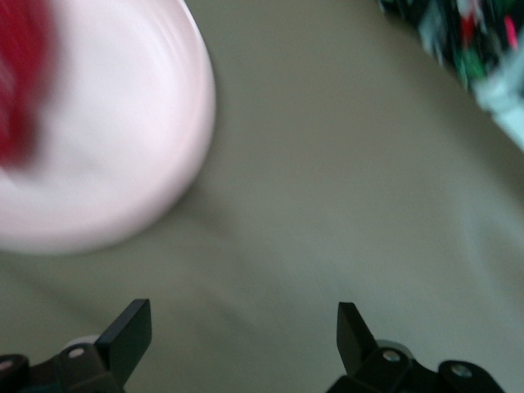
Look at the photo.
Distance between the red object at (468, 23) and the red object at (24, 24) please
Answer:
My estimate is 0.338 meters.
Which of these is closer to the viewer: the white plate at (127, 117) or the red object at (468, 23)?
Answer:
Should be the white plate.
